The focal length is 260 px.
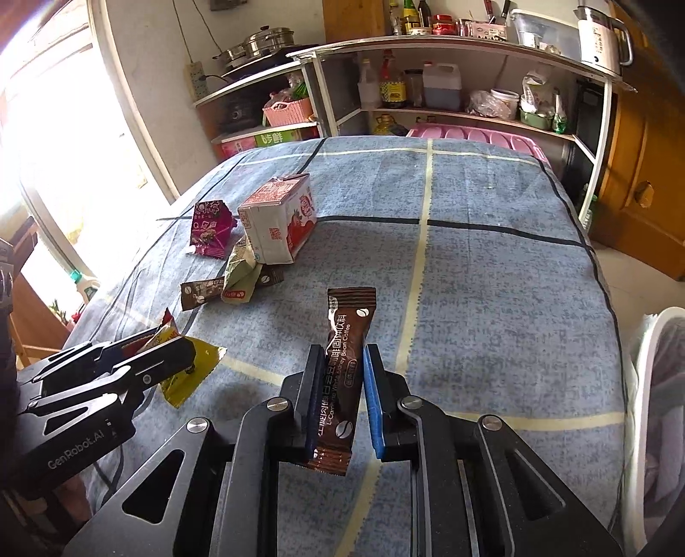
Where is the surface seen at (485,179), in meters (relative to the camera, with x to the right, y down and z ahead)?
(0.160, -0.120, 0.241)

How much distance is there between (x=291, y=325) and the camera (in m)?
0.173

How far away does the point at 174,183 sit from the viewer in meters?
1.071

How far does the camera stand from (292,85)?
822 millimetres

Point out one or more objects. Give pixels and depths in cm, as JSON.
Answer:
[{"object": "slim brown coffee-stick sachet", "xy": [341, 369], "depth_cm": 11.6}]

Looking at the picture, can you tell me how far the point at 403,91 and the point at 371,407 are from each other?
1226 mm

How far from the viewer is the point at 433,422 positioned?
6.8 centimetres

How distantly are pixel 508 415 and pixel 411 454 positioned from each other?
79mm

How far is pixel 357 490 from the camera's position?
0.331ft

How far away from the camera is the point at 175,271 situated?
0.796ft

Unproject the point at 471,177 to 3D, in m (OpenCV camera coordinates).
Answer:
(0.144, -0.122, 0.248)

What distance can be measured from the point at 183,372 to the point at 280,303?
8.4cm

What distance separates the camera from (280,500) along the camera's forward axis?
101 millimetres

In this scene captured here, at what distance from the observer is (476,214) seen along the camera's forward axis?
20.6cm

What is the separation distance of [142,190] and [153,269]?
3448 millimetres

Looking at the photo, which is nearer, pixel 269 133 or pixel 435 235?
pixel 435 235

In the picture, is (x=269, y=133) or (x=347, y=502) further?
(x=269, y=133)
